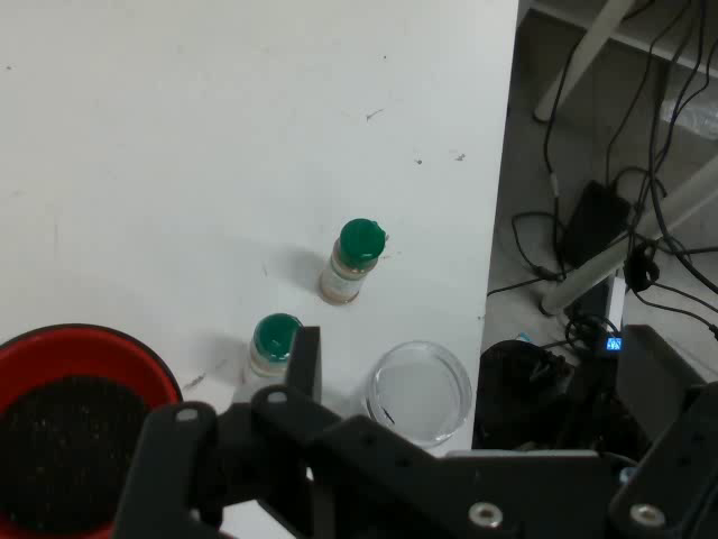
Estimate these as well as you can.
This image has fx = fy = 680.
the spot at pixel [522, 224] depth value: 136 cm
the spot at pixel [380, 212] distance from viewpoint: 66 cm
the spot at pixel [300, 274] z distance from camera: 62 cm
